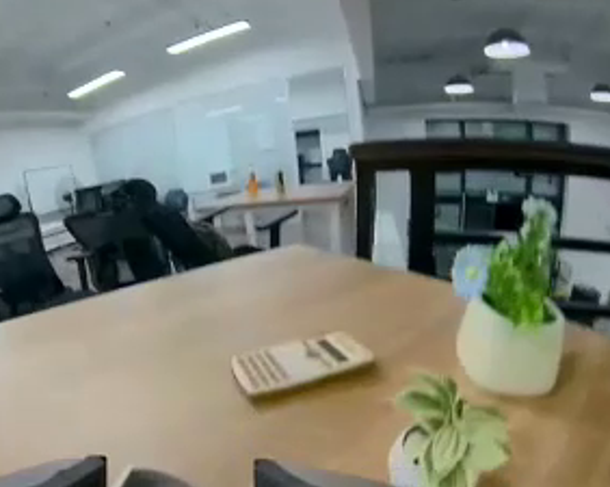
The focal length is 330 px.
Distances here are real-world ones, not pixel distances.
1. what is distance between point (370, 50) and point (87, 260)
3.562m
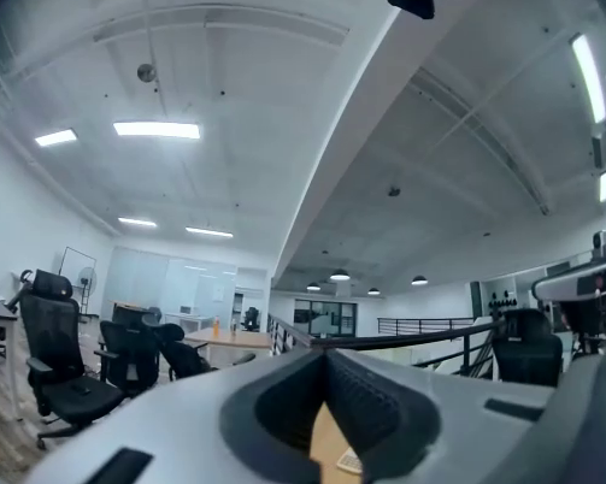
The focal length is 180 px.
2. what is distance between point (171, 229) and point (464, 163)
7.255m
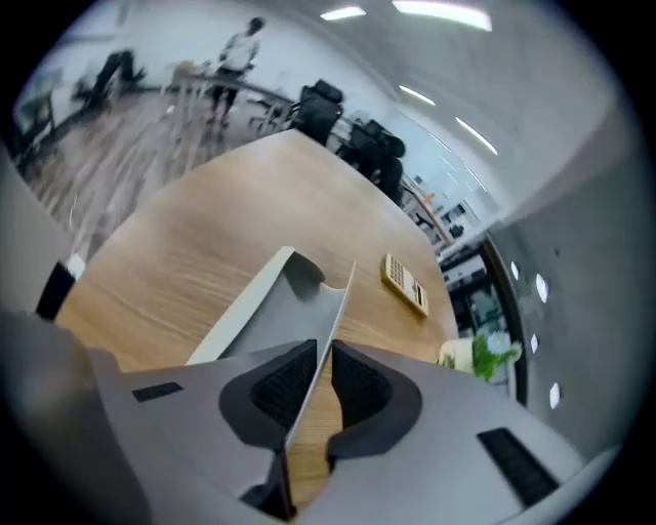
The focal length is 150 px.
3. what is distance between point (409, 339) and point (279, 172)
0.388m
